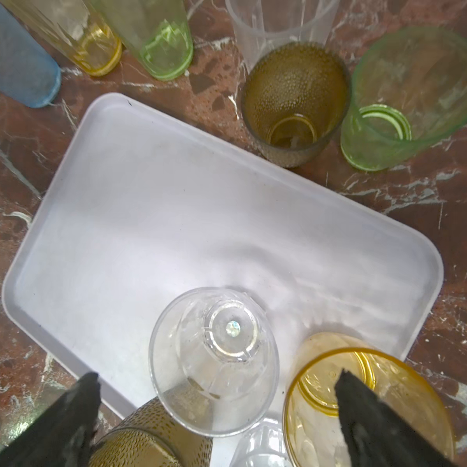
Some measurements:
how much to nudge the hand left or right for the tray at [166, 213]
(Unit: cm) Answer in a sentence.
I need to move sideways to line up with the tray, and the move is 5.5cm to the left.

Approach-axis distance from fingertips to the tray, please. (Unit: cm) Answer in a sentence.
Ignoring sideways offset, the tray is ahead of the fingertips along the approach axis by 19.8cm.

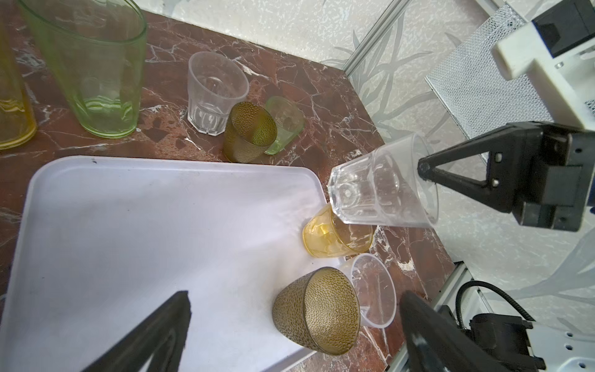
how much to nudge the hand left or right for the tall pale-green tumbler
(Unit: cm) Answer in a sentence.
I need to move sideways to line up with the tall pale-green tumbler, and the move is 21.2cm to the left.

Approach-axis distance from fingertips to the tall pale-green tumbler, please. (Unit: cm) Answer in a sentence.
Ignoring sideways offset, the tall pale-green tumbler is ahead of the fingertips along the approach axis by 18.7cm.

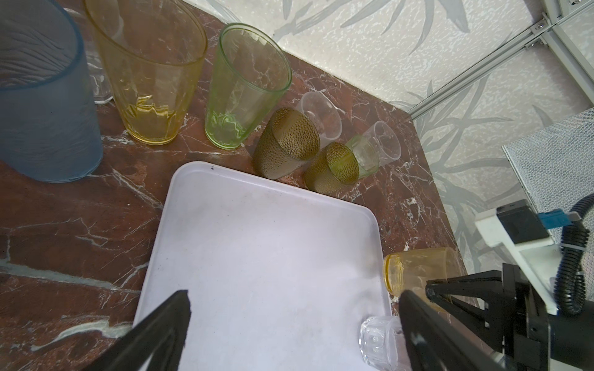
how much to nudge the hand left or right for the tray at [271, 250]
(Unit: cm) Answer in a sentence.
I need to move sideways to line up with the tray, and the move is 3.5cm to the left.

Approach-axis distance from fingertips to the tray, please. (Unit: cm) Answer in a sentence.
Ignoring sideways offset, the tray is ahead of the fingertips along the approach axis by 16.7cm.

